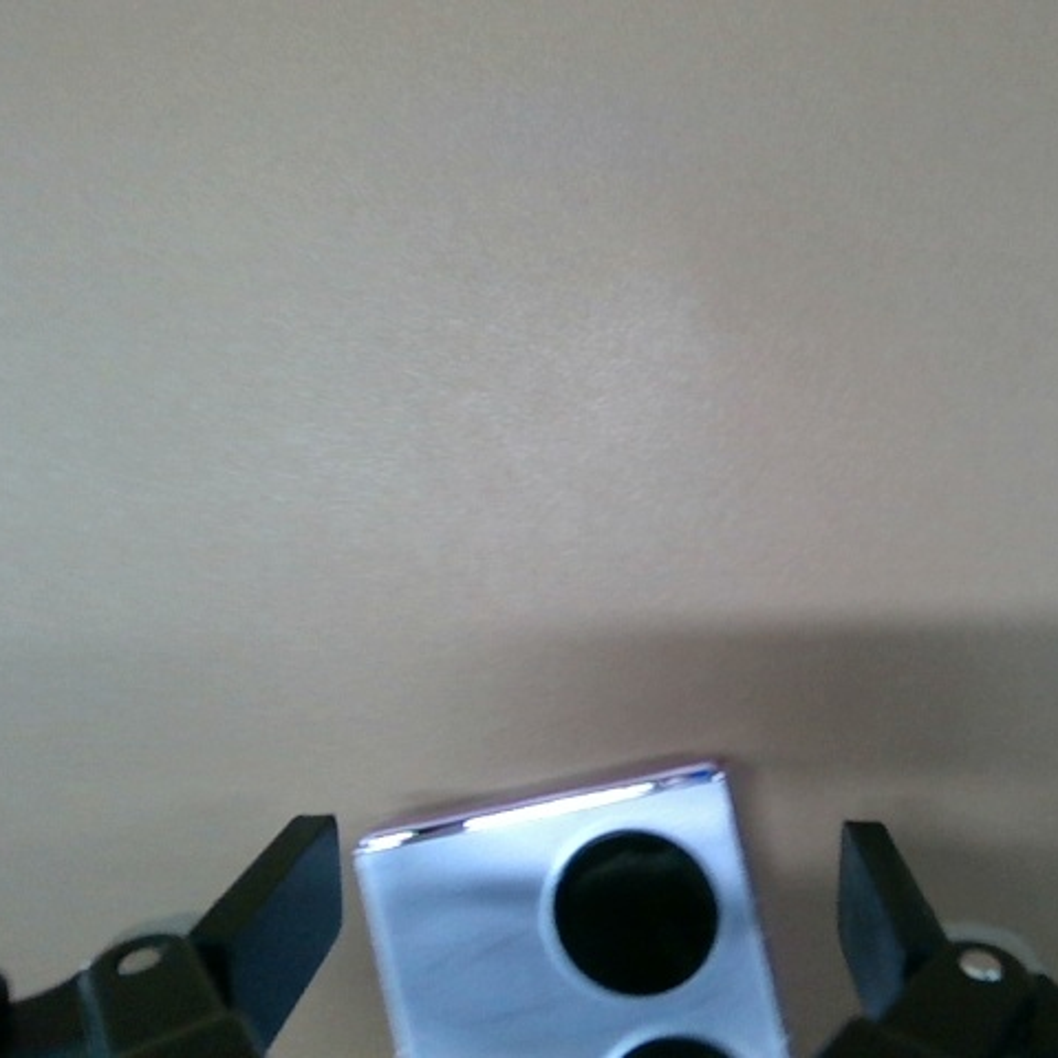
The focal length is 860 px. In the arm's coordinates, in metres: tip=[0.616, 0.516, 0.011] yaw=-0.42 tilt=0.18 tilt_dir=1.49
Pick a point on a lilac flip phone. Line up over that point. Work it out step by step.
Lilac flip phone: at (569, 926)
Spot straight below the gripper: (598, 840)
Error right in the image ≈ -0.006 m
Error up in the image ≈ -0.017 m
Image right, in the arm's axes = (cos(yaw), sin(yaw)) = (cos(-0.42), sin(-0.42)) = (0.913, -0.408)
Image up, in the arm's axes = (-sin(yaw), cos(yaw)) = (0.408, 0.913)
Move = error right × image right + error up × image up = -0.006 × (0.913, -0.408) + (-0.017) × (0.408, 0.913) = (-0.012, -0.013) m
New position = tip + move = (0.616, 0.516) + (-0.012, -0.013) = (0.604, 0.503) m
Distance to move = √((-0.012)² + (-0.013)²) = 0.018 m
Lined up already (within 0.02 m)? 0.018 < 0.02, so yes
